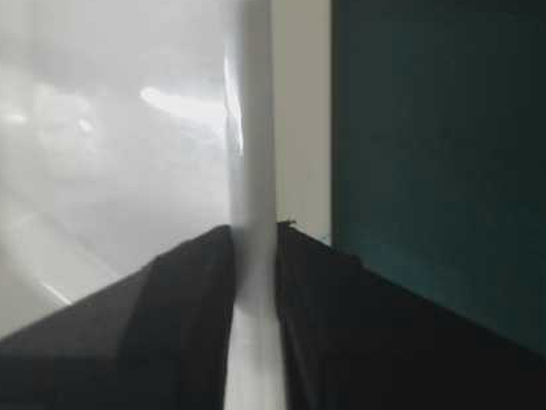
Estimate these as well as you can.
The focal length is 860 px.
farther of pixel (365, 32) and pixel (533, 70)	pixel (365, 32)
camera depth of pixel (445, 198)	165 mm
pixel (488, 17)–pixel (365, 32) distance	30 mm
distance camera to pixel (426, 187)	168 mm
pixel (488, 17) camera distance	146 mm
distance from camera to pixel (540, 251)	151 mm
